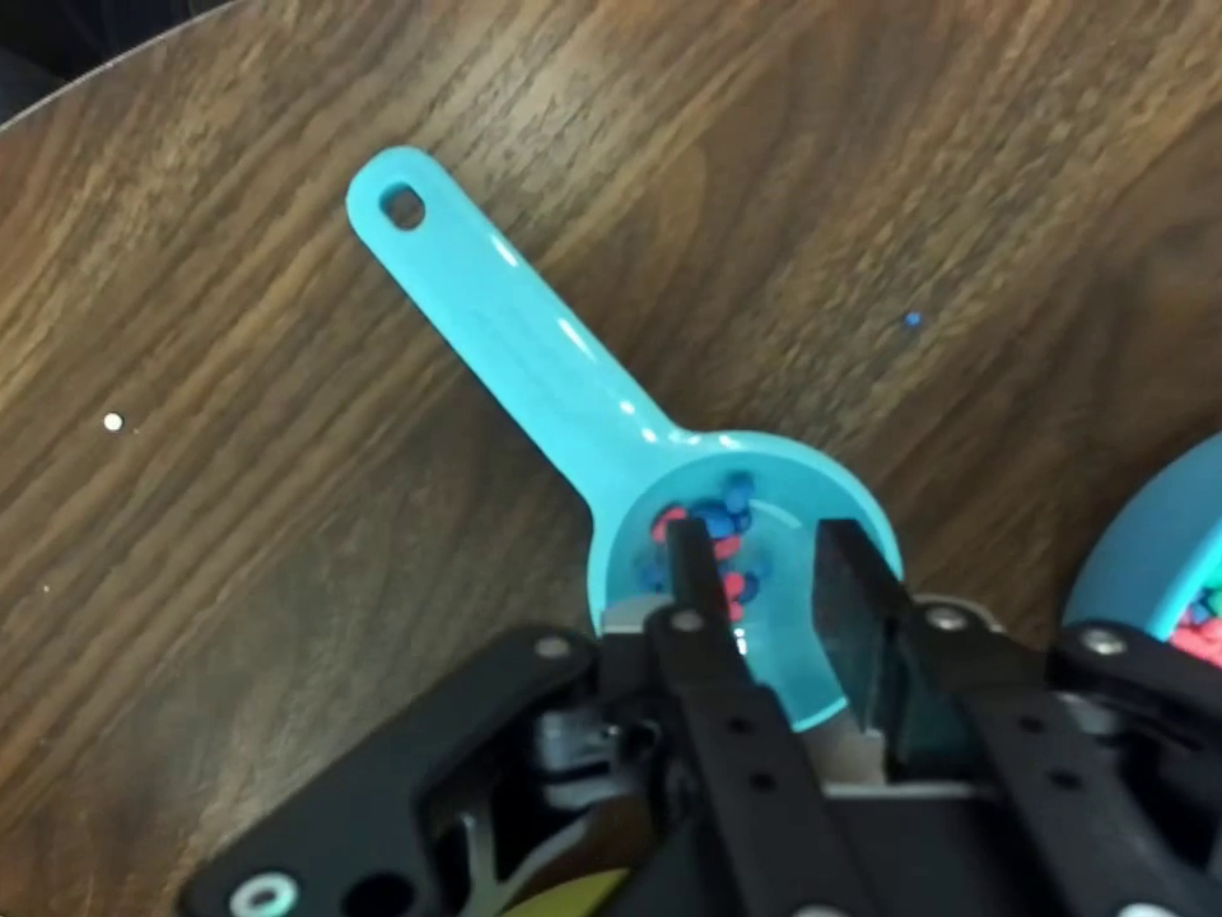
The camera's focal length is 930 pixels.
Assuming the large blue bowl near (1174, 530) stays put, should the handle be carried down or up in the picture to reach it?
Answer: Down
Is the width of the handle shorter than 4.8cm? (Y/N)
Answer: Y
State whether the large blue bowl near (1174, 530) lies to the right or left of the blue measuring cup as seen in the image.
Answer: Right
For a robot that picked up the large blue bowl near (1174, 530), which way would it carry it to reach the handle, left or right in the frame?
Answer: Left
